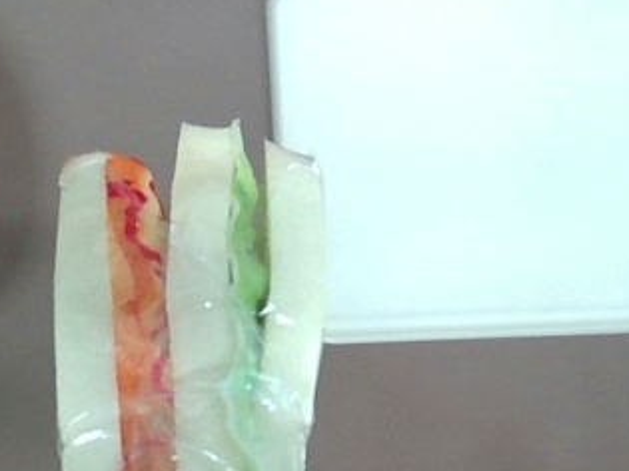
Camera distance of the spot at column 154, row 422? The photo places the spot at column 154, row 422 at a depth of 12.1 centimetres.
Camera distance of the spot at column 88, row 214? The photo places the spot at column 88, row 214 at a depth of 14.7 centimetres.
Camera distance of the spot at column 102, row 418? The photo places the spot at column 102, row 418 at a depth of 12.0 centimetres.
